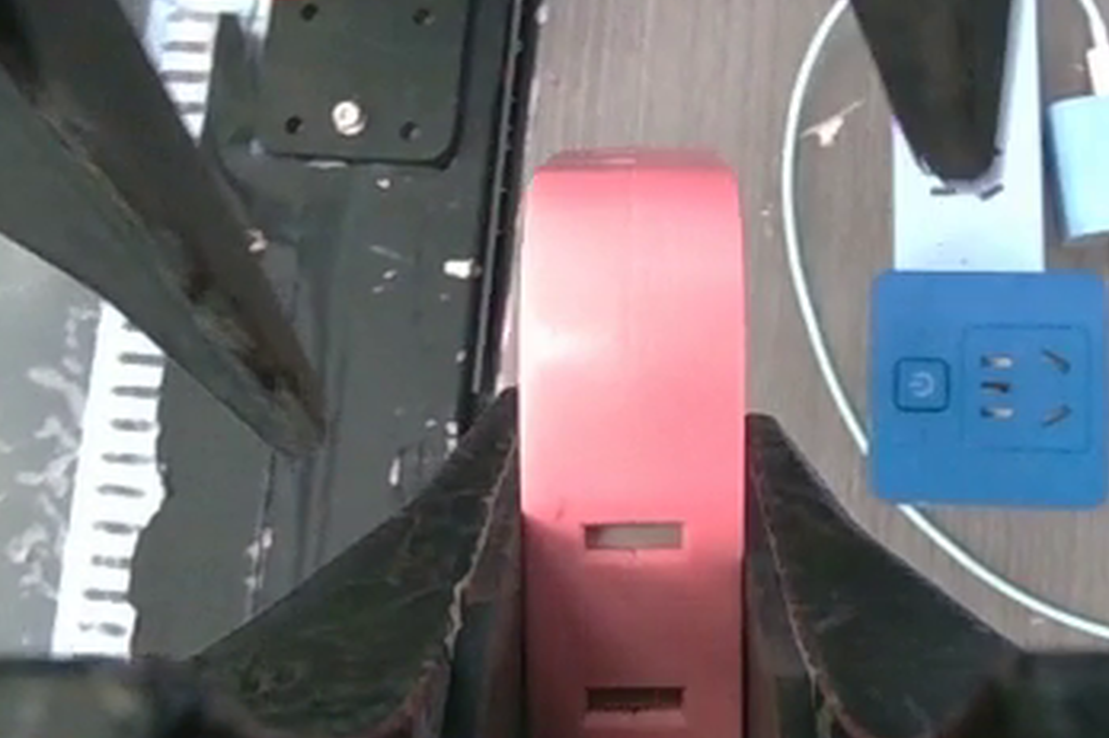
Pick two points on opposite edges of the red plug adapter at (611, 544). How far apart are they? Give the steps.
Real size ≈ 1.7 cm
Opposite edges: (522, 544), (746, 544)
Size in pixels = 746 - 522 = 224 px
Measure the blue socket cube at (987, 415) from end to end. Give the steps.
Real size ≈ 5.8 cm
Opposite edges: (987, 273), (987, 506)
Size in pixels = 506 - 273 = 233 px
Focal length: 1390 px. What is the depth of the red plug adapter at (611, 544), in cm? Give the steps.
Distance = focal length * real size / size in pixels = 1390 * 1.7 / 224 = 10.5 cm
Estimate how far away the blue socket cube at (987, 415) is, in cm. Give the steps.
Distance = focal length * real size / size in pixels = 1390 * 5.8 / 233 = 34.6 cm
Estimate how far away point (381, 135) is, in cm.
46.2
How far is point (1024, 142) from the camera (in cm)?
41.7
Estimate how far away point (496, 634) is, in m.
0.089
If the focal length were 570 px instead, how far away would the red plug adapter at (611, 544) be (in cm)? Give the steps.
Distance = focal length * real size / size in pixels = 570 * 1.7 / 224 = 4.3 cm
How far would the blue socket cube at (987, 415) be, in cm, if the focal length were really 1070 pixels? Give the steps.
Distance = focal length * real size / size in pixels = 1070 * 5.8 / 233 = 26.6 cm
